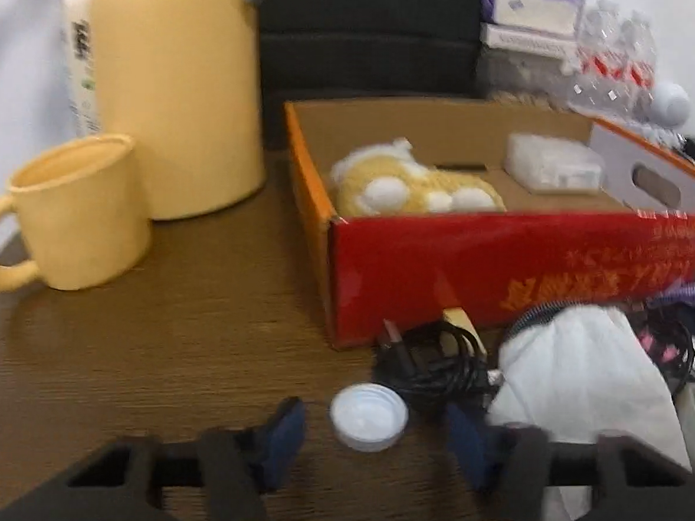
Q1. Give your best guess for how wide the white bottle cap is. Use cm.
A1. 3.0 cm

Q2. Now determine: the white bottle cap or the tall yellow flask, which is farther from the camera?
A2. the tall yellow flask

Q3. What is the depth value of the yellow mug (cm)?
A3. 21.4 cm

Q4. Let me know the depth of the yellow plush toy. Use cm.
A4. 25.0 cm

